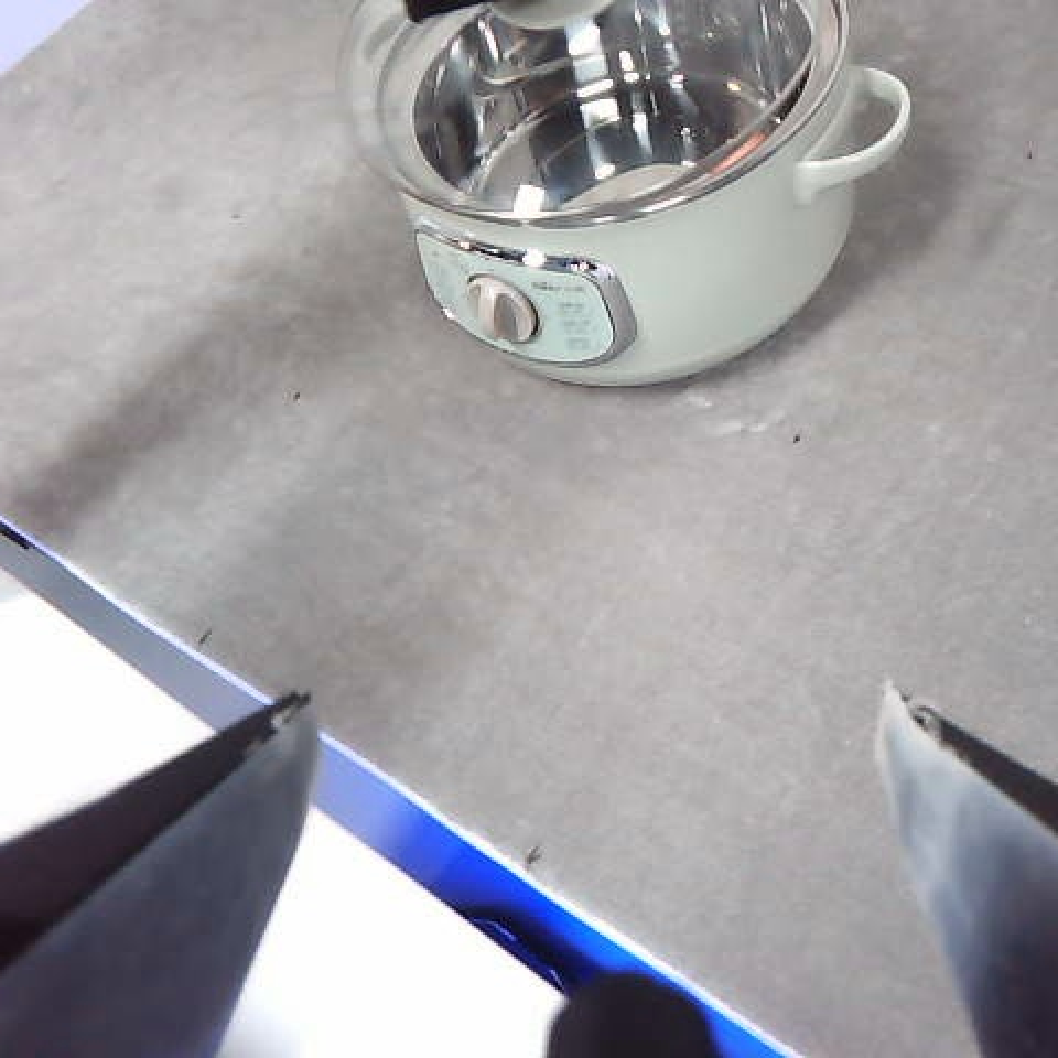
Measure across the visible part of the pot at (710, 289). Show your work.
True size ≈ 22.5 cm
Edge pixels: (400, 193), (854, 193)
Apparent size = 854 − 400 = 454 px
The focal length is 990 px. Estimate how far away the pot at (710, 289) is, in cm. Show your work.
Depth = focal length × true size ÷ apparent size = 990 × 22.5 ÷ 454 = 49.1 cm
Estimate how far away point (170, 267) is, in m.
0.670
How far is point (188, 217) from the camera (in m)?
0.693
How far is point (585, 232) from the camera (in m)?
0.440
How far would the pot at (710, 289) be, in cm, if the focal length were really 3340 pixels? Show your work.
Depth = focal length × true size ÷ apparent size = 3340 × 22.5 ÷ 454 = 165.5 cm
